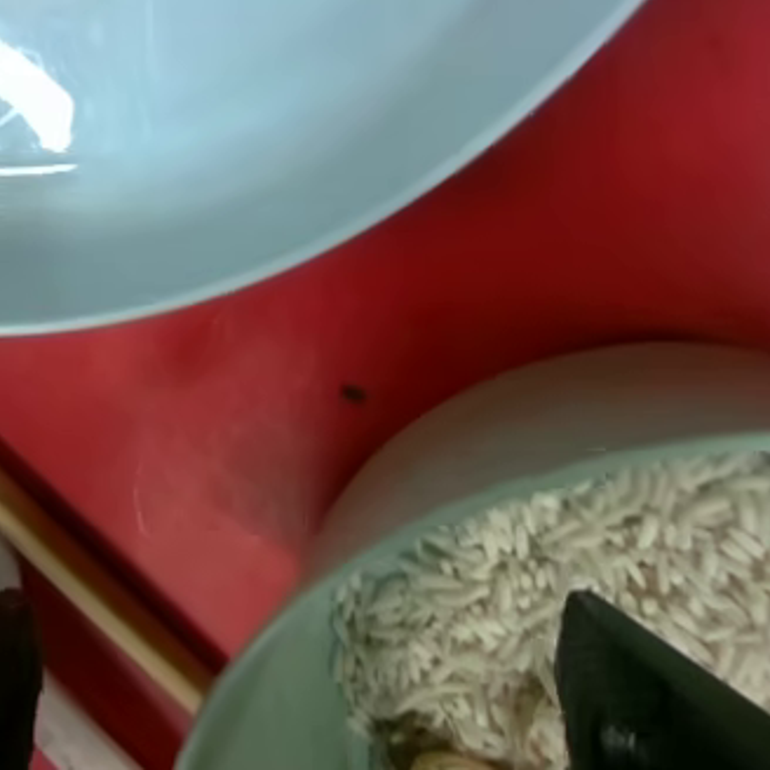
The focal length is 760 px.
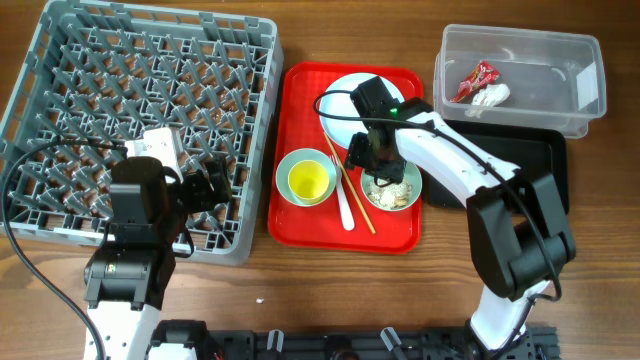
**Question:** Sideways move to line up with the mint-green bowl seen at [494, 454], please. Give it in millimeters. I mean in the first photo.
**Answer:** 21 to the right

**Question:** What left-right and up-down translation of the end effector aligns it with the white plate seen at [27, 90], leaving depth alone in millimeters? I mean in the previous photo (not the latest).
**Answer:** 34 to the left; 61 up

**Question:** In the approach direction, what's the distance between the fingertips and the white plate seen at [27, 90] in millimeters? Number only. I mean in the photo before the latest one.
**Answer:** 29

